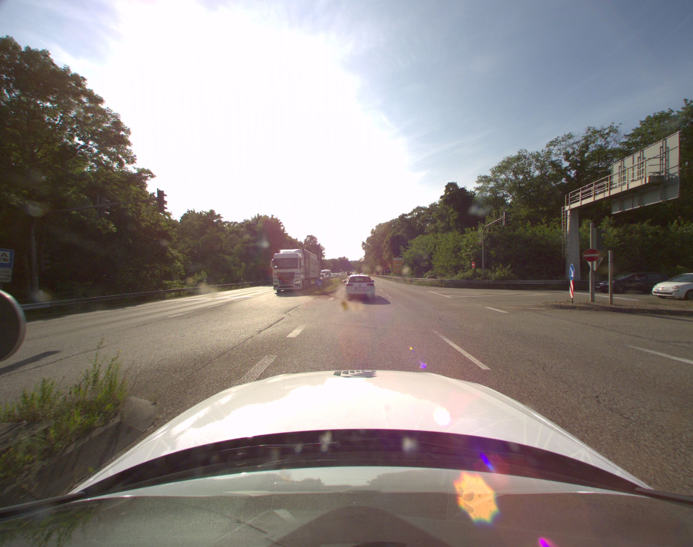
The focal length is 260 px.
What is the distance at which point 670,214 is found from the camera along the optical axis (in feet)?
115

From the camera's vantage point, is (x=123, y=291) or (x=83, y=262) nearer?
(x=83, y=262)

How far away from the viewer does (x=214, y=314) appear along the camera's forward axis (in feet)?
34.5

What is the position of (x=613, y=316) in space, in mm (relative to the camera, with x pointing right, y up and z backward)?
(9118, -1540, -9033)

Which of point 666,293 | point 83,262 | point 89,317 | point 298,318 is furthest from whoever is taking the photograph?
point 83,262

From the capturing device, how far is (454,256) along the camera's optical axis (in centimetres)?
3326

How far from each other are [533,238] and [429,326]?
24.9 meters

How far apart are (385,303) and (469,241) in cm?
2066

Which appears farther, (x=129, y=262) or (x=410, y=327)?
(x=129, y=262)

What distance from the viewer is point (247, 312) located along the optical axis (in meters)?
10.7

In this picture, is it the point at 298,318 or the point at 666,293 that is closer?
the point at 298,318

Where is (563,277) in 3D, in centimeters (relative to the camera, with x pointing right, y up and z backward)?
(1856, -45, -2264)

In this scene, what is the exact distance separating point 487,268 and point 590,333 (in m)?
20.9

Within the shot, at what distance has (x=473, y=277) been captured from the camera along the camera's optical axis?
2562cm

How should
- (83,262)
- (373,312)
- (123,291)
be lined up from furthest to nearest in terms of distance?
(123,291), (83,262), (373,312)

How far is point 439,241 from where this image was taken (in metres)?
44.3

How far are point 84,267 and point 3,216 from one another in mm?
8343

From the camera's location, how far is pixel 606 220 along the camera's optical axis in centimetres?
3039

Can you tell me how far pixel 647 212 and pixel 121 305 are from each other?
57512 millimetres

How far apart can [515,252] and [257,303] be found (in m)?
24.2

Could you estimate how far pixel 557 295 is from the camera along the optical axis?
668 inches

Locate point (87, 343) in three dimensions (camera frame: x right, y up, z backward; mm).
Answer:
(-6556, -1742, -6443)

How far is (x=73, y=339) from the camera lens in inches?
273
